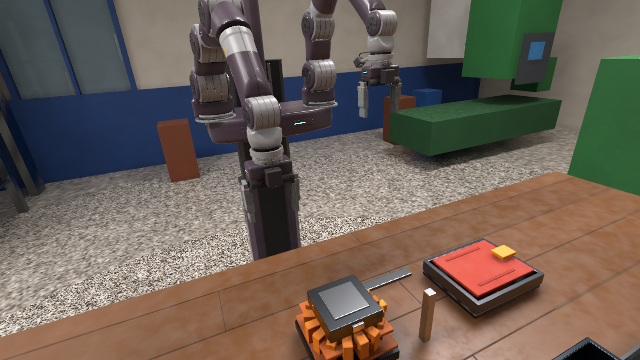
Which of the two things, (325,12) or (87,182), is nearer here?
(325,12)

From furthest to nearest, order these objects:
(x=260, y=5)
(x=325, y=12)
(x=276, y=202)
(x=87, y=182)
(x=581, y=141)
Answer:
(x=260, y=5), (x=87, y=182), (x=581, y=141), (x=276, y=202), (x=325, y=12)

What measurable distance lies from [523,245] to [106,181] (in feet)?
14.726

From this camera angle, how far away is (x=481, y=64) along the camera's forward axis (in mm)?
4028

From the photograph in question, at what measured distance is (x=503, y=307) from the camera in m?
0.711

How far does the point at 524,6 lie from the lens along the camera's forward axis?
3474 millimetres

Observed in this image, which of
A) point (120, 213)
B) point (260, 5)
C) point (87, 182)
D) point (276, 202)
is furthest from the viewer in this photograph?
point (260, 5)

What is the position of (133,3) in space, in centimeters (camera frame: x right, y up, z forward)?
(-228.8, 216.5, 372.1)

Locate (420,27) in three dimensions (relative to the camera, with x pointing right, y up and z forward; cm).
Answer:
(180.6, 274.0, 545.0)

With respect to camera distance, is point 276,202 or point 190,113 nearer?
point 276,202

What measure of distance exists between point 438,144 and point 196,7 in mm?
3564

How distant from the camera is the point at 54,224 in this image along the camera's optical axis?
2915 millimetres

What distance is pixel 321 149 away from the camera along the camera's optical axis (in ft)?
15.437

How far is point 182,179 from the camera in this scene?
3778 millimetres

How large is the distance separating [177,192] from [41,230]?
120.4 centimetres

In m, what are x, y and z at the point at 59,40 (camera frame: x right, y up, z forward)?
(-3.009, 1.611, 3.504)

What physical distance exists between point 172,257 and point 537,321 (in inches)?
92.32

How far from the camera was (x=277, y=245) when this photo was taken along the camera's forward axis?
1466mm

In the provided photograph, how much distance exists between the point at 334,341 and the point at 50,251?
117.96 inches

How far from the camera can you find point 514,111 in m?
3.871

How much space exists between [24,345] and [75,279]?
1.864m

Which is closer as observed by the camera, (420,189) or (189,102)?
(420,189)

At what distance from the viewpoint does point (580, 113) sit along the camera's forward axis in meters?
4.877
